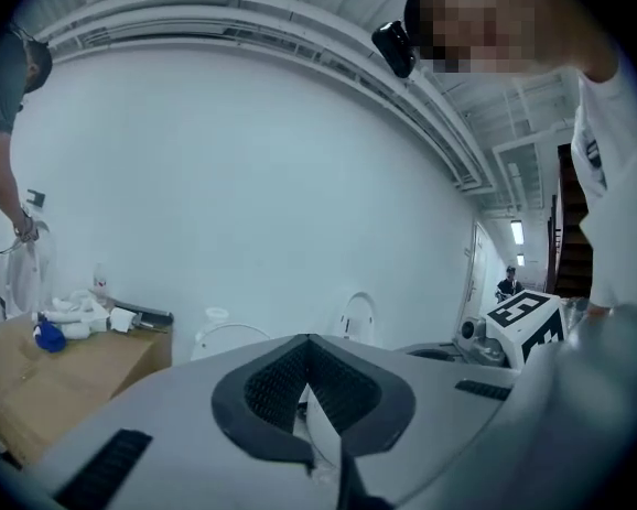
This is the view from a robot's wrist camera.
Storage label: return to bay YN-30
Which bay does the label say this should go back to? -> Bay YN-30
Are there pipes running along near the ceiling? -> Yes, several white pipes run along the top of the wall near the ceiling.
point (333, 148) further from lens than the raised lid seen at (233, 339)
Reply YES or NO. -> YES.
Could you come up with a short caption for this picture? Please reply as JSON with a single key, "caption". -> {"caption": "A wide-angle gripper view of a white-walled room with pipes overhead and people at work"}
between point (312, 235) and point (418, 178) which is further from camera -> Point (418, 178), it's more distant.
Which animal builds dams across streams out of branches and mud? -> Beavers build dams across streams out of branches and mud.
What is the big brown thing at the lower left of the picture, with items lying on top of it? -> It looks like a cardboard box.
